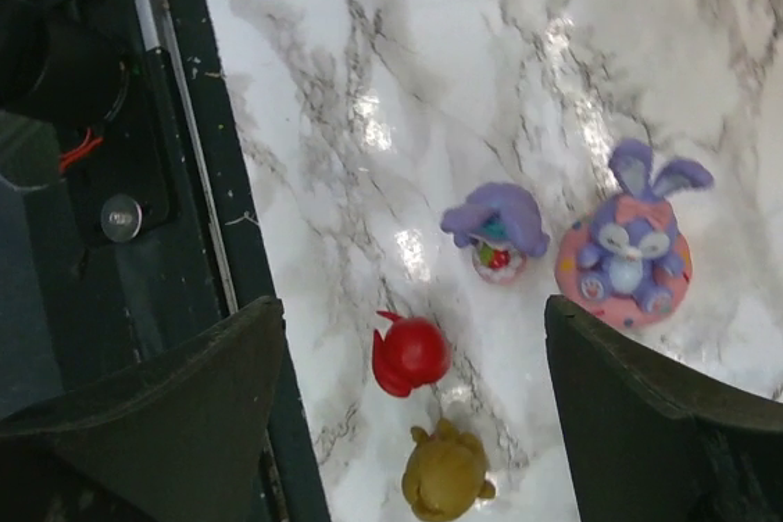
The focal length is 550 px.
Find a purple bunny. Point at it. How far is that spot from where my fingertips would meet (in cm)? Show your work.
Where the fingertips would meet: pixel (411, 309), depth ≈ 14.9 cm
Purple bunny: pixel (635, 231), depth ≈ 23.0 cm
Ahead = object depth − fingertip depth = 23.0 − 14.9 = 8.1 cm
Right of the fingertips ≈ 9.1 cm
Down from the fingertips ≈ -2.2 cm
Distance = √(ahead² + right² + down²) = √(8.1² + 9.1² + (-2.2)²) = 12.4 cm
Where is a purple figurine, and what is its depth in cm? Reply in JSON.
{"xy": [496, 221], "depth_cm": 23.1}
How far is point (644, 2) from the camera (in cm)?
27.7
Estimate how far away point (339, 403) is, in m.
0.311
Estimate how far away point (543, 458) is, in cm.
28.3
